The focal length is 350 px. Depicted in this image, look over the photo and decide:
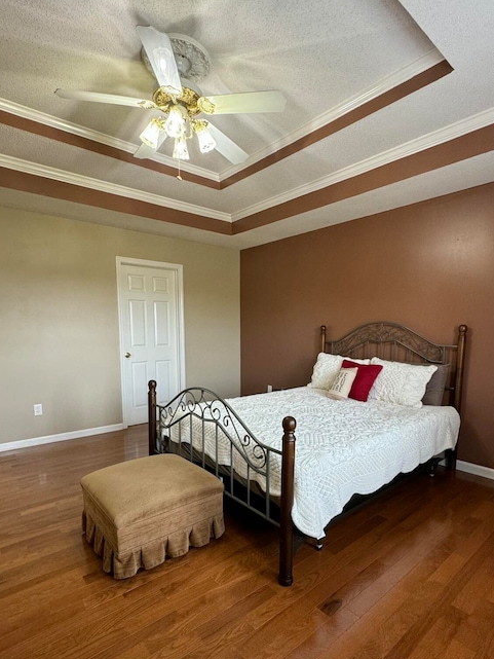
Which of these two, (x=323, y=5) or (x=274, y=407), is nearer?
(x=323, y=5)

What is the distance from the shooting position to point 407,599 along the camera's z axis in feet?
5.11

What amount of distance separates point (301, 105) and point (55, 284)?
3055 mm

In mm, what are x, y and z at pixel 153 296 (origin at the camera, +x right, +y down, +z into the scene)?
(-1239, -398, 4800)

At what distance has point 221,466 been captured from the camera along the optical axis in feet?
7.64

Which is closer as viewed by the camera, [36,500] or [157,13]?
[157,13]

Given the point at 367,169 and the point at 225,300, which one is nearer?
the point at 367,169

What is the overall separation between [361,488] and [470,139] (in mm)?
2523

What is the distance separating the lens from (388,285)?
374 cm

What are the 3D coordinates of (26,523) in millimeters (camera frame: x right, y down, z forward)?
(-1501, 1331, 2277)

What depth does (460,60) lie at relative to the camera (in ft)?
6.76

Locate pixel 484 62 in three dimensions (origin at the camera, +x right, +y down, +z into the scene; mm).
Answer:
(1298, -1432, 2076)

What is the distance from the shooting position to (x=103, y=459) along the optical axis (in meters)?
3.43

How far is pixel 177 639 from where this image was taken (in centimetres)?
136

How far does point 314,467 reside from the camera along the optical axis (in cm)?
178

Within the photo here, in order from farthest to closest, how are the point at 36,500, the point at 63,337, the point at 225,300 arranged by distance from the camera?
the point at 225,300
the point at 63,337
the point at 36,500

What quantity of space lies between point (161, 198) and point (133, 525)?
3.38 meters

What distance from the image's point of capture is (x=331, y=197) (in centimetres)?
355

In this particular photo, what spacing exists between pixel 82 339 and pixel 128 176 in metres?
1.90

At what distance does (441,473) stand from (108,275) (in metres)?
4.18

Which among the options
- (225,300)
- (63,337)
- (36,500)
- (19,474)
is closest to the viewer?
(36,500)

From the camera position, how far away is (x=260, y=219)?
4.34 metres

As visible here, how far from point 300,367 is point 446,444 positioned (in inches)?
84.9
